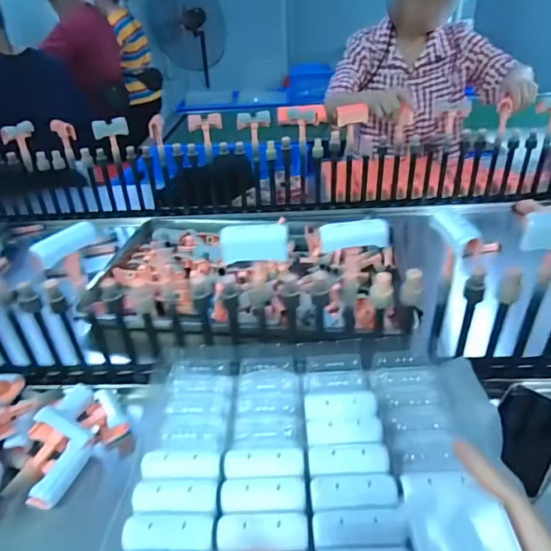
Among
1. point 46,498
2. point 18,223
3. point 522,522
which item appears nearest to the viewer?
point 522,522

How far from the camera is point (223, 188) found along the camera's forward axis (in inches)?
46.42

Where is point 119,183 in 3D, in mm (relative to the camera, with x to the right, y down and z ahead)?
(-414, -244, 1165)

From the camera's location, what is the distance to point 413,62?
1.330 meters

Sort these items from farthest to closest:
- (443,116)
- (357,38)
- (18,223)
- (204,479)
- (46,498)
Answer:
1. (357,38)
2. (18,223)
3. (443,116)
4. (46,498)
5. (204,479)

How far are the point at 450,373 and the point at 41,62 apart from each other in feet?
5.523

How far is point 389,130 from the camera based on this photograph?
106.6cm

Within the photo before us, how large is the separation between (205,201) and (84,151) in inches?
12.94

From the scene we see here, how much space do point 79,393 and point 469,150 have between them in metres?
1.008

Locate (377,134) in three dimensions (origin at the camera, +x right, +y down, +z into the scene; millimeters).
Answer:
(246, -342, 1071)

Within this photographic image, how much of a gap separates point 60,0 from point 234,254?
2.463 metres

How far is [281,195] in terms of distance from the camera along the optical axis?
1175 mm

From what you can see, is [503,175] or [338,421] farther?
[503,175]

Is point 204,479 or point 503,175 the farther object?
point 503,175

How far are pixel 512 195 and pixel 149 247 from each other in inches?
36.25

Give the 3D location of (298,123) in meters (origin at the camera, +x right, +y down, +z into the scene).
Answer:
(0.054, -0.363, 1.052)

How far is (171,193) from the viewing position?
1.171m

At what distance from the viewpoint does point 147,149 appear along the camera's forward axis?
1.112 meters

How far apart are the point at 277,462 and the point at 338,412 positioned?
8.2 cm

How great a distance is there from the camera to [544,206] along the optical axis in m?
1.085

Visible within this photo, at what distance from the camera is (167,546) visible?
1.203ft

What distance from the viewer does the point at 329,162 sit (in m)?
1.113

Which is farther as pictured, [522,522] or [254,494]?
[254,494]
